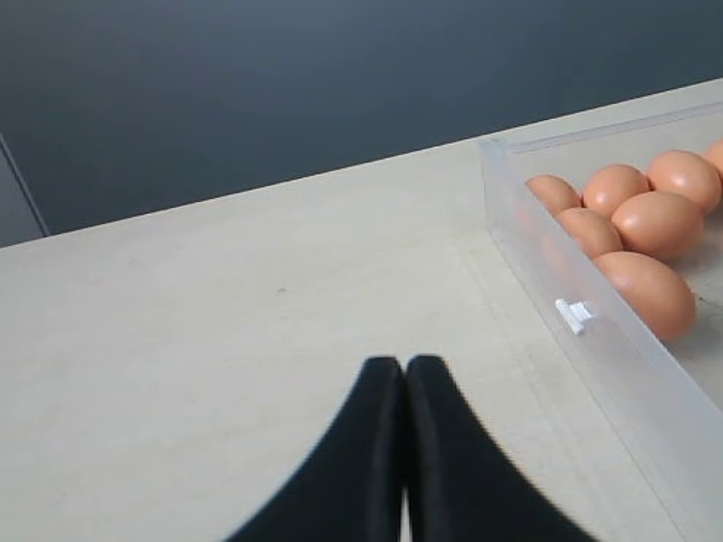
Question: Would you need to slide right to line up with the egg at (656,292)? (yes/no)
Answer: yes

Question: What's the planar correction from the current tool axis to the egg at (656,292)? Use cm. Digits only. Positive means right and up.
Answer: [12.6, -8.6]

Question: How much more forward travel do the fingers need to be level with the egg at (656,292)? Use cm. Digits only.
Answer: 21.9

